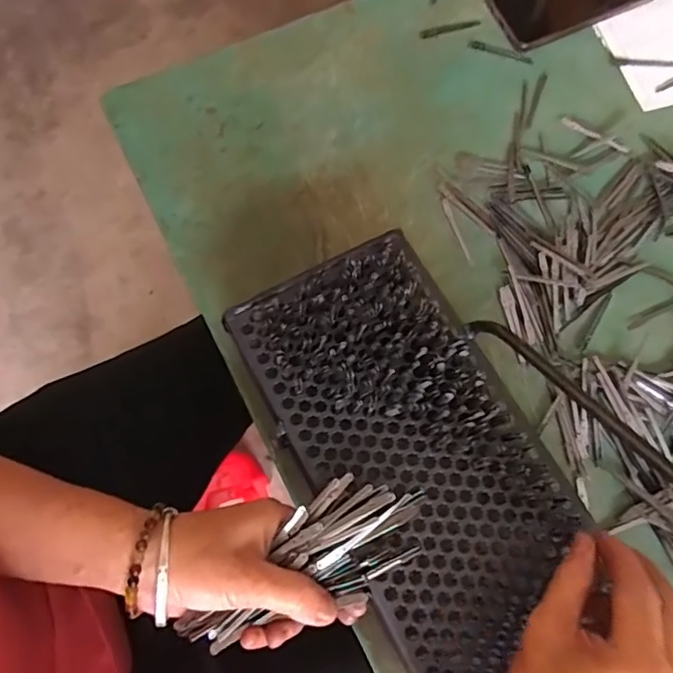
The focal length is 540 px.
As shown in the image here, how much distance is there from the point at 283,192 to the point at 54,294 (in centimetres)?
83.8

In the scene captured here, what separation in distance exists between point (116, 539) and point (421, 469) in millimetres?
181

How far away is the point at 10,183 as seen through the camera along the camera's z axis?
3.907 feet

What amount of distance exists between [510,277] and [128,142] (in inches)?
14.32

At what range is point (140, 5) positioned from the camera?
1275 millimetres

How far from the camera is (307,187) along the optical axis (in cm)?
48.7

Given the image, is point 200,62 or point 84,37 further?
point 84,37

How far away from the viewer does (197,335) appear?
1.927 feet

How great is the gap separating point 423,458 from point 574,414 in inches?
5.85

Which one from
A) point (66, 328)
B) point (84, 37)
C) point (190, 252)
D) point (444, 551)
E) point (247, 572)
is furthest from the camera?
point (84, 37)

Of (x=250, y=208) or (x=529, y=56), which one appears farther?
(x=529, y=56)

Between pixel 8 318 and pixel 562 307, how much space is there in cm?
108.1

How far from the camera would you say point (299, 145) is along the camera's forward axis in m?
0.502

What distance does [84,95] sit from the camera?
123.6 centimetres

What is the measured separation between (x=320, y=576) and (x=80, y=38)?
4.863ft

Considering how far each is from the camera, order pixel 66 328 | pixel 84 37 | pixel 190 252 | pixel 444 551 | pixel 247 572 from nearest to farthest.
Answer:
pixel 247 572
pixel 444 551
pixel 190 252
pixel 66 328
pixel 84 37

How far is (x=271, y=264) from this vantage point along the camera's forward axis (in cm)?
45.6

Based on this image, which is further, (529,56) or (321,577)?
(529,56)

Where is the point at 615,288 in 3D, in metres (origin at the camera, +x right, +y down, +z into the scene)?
(0.237, -0.041, 0.456)

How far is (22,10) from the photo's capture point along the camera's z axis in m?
1.323

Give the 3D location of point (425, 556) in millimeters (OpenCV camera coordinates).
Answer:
(54, 132, 326)

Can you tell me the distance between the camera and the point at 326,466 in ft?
1.120

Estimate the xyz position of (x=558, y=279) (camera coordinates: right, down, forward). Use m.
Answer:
(0.186, -0.048, 0.450)
